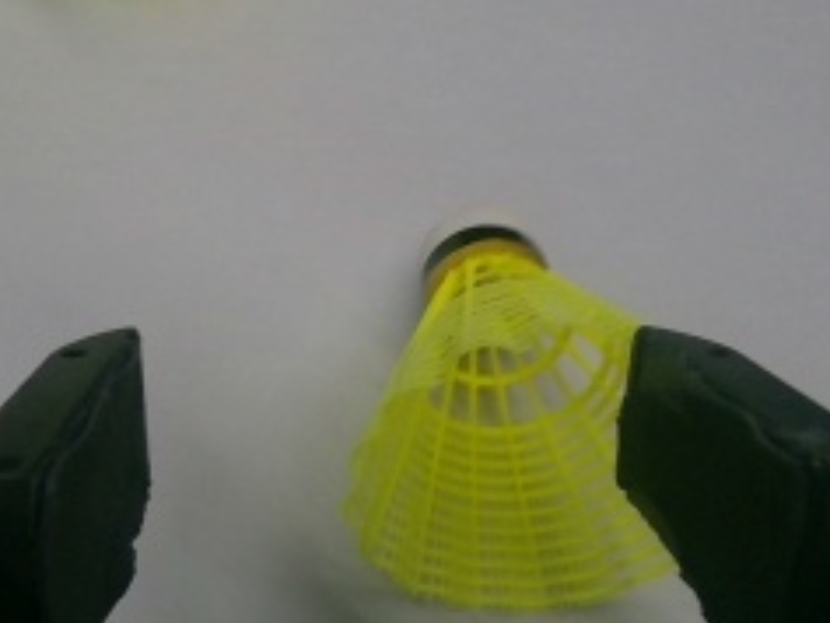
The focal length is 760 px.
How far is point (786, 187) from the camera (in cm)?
22.5
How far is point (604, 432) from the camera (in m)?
0.15
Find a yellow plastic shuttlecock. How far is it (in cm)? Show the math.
Position in the image: (492, 512)
Edge pixels: (459, 228), (520, 608)
Span in pixels = sqrt((520 - 459)^2 + (608 - 228)^2) = 385 px
True span ≈ 7.6 cm
Depth = focal length * true span / span in pixels = 760 * 7.6 / 385 = 15.0 cm
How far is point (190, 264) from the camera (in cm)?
17.5
